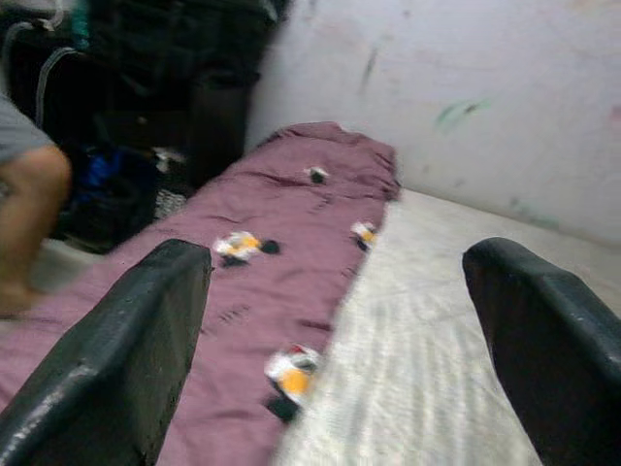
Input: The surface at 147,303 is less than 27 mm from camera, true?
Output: No
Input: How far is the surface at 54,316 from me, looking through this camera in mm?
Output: 529
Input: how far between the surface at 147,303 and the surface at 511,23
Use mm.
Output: 1253
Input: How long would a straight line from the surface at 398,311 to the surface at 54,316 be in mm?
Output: 526
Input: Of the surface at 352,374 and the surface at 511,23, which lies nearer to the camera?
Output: surface at 352,374
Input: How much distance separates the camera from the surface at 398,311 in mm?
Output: 695
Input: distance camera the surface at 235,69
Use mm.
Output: 1031
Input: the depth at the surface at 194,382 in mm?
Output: 465
